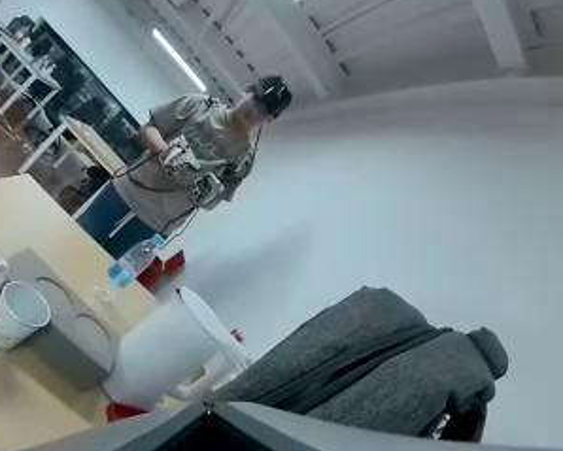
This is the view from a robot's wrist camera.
What's the range from the camera to the point at (165,112) in cm? No need to be exact. -> Approx. 110 cm
Estimate the real-world distance between the point at (27,412) and the point at (293,74). Give it in cm. No need to be exact. -> Approx. 372 cm
What's the z-distance of the point at (197,19) from the camera in cm? No need to be exact. -> Approx. 342 cm
What's the camera's distance to the point at (27,412) in cm? No need to be exact. -> Approx. 22 cm
